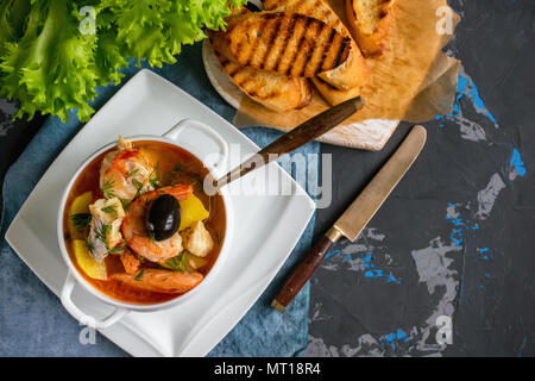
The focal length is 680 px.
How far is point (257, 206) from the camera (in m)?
0.617
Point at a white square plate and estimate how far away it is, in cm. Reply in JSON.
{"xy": [249, 237], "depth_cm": 61.8}
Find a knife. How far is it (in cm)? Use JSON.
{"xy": [354, 214], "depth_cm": 64.8}
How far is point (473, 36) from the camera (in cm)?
68.0
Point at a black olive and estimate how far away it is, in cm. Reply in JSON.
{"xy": [163, 217], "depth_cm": 50.8}
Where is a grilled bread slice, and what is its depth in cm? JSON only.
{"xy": [284, 43], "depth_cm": 60.2}
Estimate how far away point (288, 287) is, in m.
0.637
